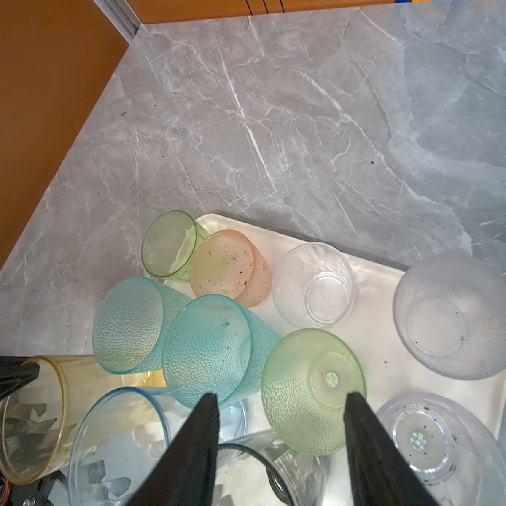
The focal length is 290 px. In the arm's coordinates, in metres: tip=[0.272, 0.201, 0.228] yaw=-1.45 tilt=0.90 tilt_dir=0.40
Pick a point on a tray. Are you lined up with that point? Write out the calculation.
Tray: pixel (397, 375)
Spot straight below the gripper: (339, 385)
Offset right in the picture ≈ 0.041 m
Offset up in the picture ≈ 0.003 m
Picture right, in the arm's axes = (cos(yaw), sin(yaw)) = (cos(-1.45), sin(-1.45)) = (0.121, -0.993)
Picture up, in the arm's axes = (-sin(yaw), cos(yaw)) = (0.993, 0.121)
Move = offset right × picture right + offset up × picture up = 0.041 × (0.121, -0.993) + 0.003 × (0.993, 0.121) = (0.008, -0.040) m
New position = tip + move = (0.272, 0.201) + (0.008, -0.040) = (0.280, 0.161) m
Distance to move = √(0.008² + (-0.040)²) = 0.041 m
Lined up (within 0.02 m)? 0.041 ≥ 0.02, so no
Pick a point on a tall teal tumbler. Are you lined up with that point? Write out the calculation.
Tall teal tumbler: pixel (220, 341)
Spot straight below the gripper: (339, 385)
Offset right in the picture ≈ -0.085 m
Offset up in the picture ≈ 0.028 m
Picture right, in the arm's axes = (cos(yaw), sin(yaw)) = (cos(-1.45), sin(-1.45)) = (0.121, -0.993)
Picture up, in the arm's axes = (-sin(yaw), cos(yaw)) = (0.993, 0.121)
Move = offset right × picture right + offset up × picture up = -0.085 × (0.121, -0.993) + 0.028 × (0.993, 0.121) = (0.018, 0.088) m
New position = tip + move = (0.272, 0.201) + (0.018, 0.088) = (0.290, 0.289) m
Distance to move = √(0.018² + 0.088²) = 0.090 m
Lined up (within 0.02 m)? 0.090 ≥ 0.02, so no
